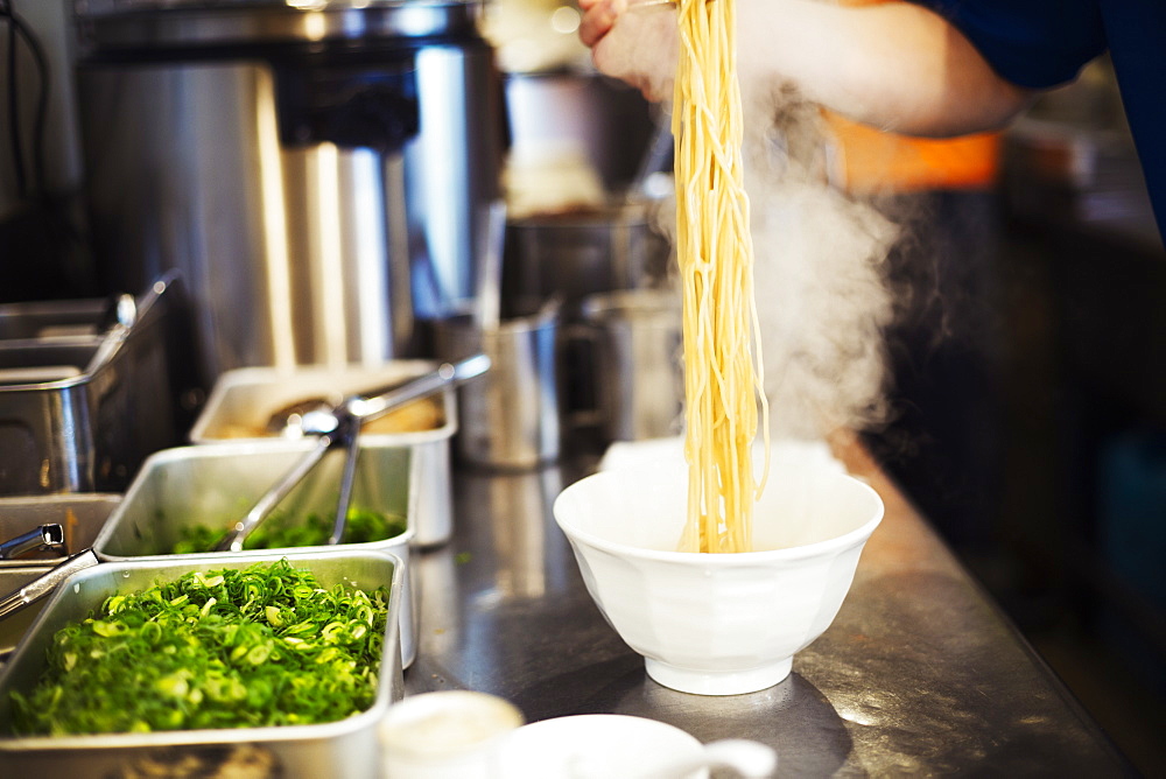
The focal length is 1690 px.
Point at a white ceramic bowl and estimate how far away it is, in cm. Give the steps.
Position in the image: (717, 589)
Opposite edges: (582, 570), (855, 568)
Size in the image = √((855 − 582)² + (570 − 568)²) = 273 px
Actual size ≈ 14.8 cm
Depth = focal length × actual size / size in the image = 1690 × 14.8 / 273 = 91.6 cm
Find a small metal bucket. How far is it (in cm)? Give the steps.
Position in the image: (507, 391)
Opposite edges: (504, 320), (512, 468)
Size in the image = √((512 − 504)² + (468 − 320)²) = 148 px
Actual size ≈ 11.4 cm
Depth = focal length × actual size / size in the image = 1690 × 11.4 / 148 = 130.2 cm
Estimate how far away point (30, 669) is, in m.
0.861
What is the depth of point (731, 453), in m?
0.978
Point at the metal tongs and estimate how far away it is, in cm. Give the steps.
Position in the image: (345, 436)
Opposite edges: (215, 551), (483, 355)
Size in the image = √((483 − 215)² + (551 − 355)²) = 332 px
Actual size ≈ 22.7 cm
Depth = focal length × actual size / size in the image = 1690 × 22.7 / 332 = 115.6 cm
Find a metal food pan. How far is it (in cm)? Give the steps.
Position in the image: (243, 485)
Opposite edges: (126, 497), (413, 509)
Size in the image = √((413 − 126)² + (509 − 497)²) = 287 px
Actual size ≈ 19.3 cm
Depth = focal length × actual size / size in the image = 1690 × 19.3 / 287 = 113.6 cm
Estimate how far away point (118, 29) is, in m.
1.306
